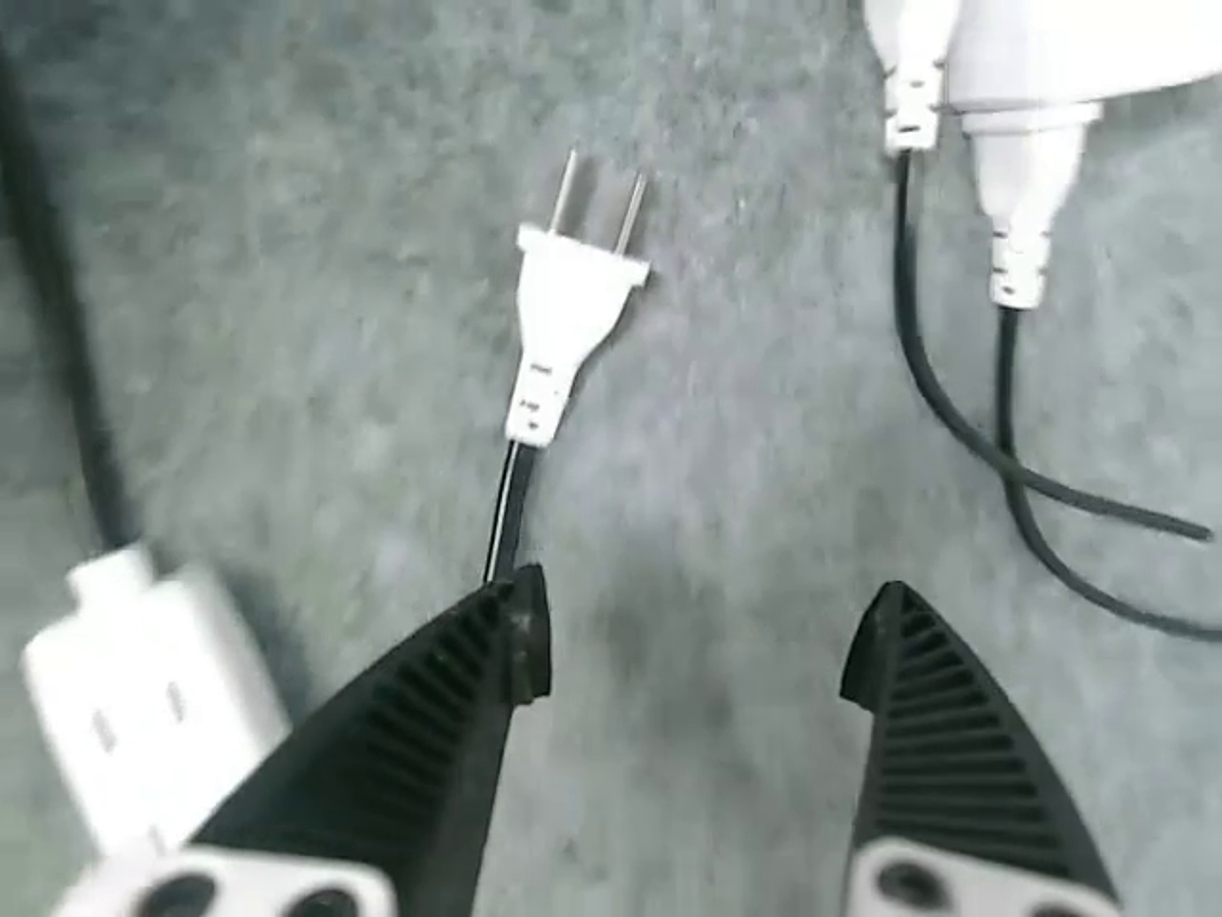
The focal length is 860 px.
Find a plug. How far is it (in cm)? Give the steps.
Position in the image: (575, 285)
Endpoints: (518, 296), (625, 303)
Apparent size = √((625 - 518)² + (303 - 296)²) = 107 px
Real size ≈ 2.1 cm
Distance from the camera = focal length · real size / apparent size = 860 · 2.1 / 107 = 16.9 cm
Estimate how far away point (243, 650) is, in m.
0.16
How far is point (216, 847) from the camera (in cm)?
7.7
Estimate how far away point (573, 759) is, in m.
0.19
